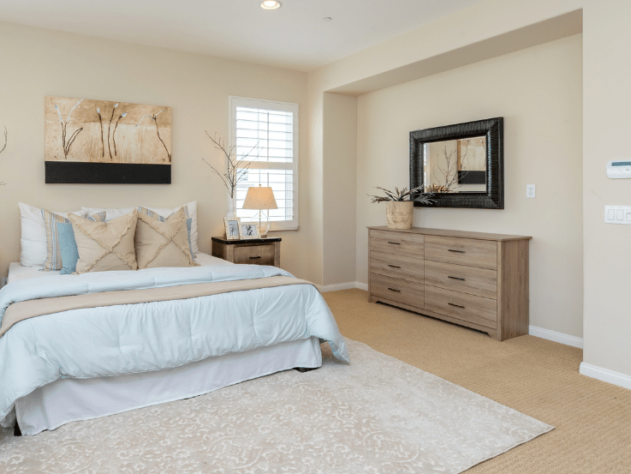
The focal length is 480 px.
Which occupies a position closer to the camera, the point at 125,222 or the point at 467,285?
the point at 125,222

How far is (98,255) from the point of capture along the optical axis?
3.30 meters

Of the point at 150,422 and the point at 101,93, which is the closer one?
the point at 150,422

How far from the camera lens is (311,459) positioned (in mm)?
2030

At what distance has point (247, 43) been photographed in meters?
4.57

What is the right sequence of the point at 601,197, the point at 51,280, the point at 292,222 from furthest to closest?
the point at 292,222
the point at 601,197
the point at 51,280

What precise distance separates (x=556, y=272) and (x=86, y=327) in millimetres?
3484

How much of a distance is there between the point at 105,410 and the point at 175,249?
5.08 ft

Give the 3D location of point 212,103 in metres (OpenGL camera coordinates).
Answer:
(-1.09, 1.40, -4.95)

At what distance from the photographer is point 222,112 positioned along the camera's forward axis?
5025 mm

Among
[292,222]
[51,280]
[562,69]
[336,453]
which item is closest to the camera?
[336,453]

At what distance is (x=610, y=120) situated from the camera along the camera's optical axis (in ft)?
10.3

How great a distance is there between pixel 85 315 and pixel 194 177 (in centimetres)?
277

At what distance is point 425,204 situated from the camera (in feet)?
16.5

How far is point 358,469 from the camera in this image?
1.99m

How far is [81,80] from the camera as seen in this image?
13.7ft

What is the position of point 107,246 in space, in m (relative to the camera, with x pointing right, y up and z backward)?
(-1.52, -0.07, -3.35)

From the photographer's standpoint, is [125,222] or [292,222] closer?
[125,222]

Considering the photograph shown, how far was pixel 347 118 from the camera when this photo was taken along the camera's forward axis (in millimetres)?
5709

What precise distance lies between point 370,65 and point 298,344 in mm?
3013

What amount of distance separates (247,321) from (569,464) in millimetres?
1629

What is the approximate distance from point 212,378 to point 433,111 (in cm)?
348

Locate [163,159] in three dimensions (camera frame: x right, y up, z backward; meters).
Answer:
(-1.50, 0.77, -4.58)
